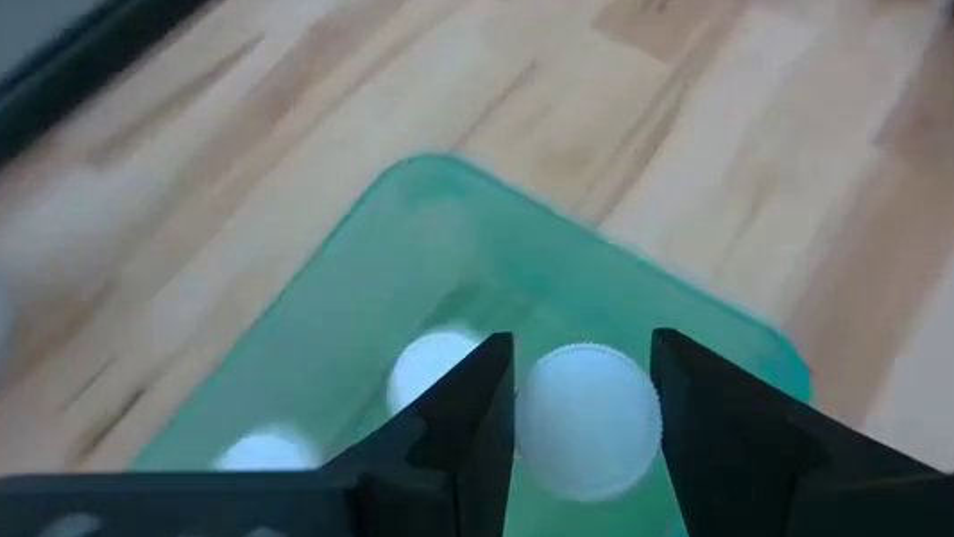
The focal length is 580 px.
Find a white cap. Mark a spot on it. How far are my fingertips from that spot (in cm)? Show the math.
Where the fingertips would meet: at (581, 357), depth ≈ 11.0 cm
White cap: at (587, 412), depth ≈ 10.0 cm
Ahead = object depth - fingertip depth = 10.0 - 11.0 = -1.0 cm
Right of the fingertips ≈ 0.0 cm
Down from the fingertips ≈ 0.8 cm
Straight-line distance = √(ahead² + right² + down²) = √((-1.0)² + 0.0² + 0.8²) = 1.3 cm
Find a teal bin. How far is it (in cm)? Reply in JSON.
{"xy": [448, 253], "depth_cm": 22.8}
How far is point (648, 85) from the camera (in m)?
0.253
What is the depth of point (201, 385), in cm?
21.7
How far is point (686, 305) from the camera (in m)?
0.209
